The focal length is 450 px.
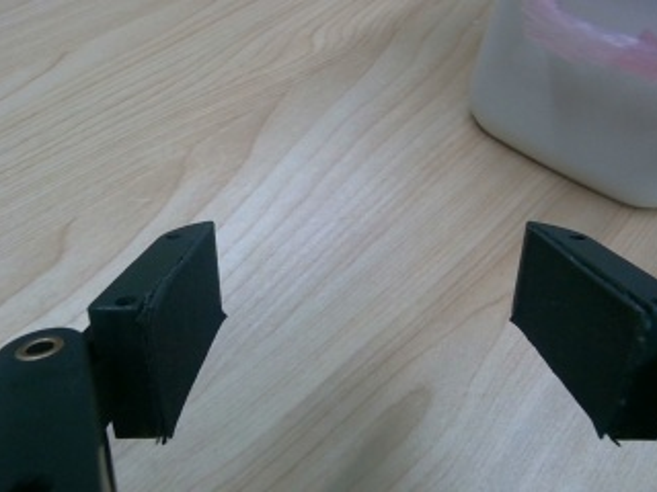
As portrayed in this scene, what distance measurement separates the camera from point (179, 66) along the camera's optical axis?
8.55 inches

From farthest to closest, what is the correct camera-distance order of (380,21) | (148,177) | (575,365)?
(380,21)
(148,177)
(575,365)

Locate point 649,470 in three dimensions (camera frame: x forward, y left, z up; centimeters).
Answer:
(12.9, -9.5, -6.6)

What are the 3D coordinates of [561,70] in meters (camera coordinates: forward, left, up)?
(0.158, -0.083, 0.063)

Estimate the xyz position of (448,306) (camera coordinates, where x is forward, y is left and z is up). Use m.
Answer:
(0.154, -0.042, -0.021)

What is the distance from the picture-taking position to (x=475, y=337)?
5.84 inches

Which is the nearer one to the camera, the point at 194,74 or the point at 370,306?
the point at 370,306

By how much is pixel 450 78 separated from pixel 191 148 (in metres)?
0.129

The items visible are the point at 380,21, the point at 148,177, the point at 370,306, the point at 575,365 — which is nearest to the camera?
the point at 575,365

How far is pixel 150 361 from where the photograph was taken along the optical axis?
0.060 metres

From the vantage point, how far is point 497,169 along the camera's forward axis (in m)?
0.189

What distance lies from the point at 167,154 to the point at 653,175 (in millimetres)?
189

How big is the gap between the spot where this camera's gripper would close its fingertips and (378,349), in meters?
0.046

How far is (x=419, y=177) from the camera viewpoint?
18.5 centimetres

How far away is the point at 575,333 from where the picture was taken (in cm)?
6.7

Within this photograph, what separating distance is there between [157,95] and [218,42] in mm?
48

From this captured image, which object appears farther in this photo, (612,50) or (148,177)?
(148,177)

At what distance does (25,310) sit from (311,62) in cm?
16.4

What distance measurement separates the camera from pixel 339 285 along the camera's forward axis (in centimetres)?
15.6

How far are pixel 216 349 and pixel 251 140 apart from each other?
0.306ft

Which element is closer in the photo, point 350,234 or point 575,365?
point 575,365

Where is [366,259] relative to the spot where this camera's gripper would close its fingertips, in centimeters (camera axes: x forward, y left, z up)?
(5.1, -0.3, -0.3)

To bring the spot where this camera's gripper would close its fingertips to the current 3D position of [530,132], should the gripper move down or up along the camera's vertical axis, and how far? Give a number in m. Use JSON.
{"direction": "up", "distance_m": 0.048}

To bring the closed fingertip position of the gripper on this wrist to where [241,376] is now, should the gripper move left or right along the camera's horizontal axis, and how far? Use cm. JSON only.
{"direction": "left", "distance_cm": 3.8}

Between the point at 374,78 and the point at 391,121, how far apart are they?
3.1 cm

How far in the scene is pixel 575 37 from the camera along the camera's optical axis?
149 millimetres

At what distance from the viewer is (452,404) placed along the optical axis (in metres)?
0.136
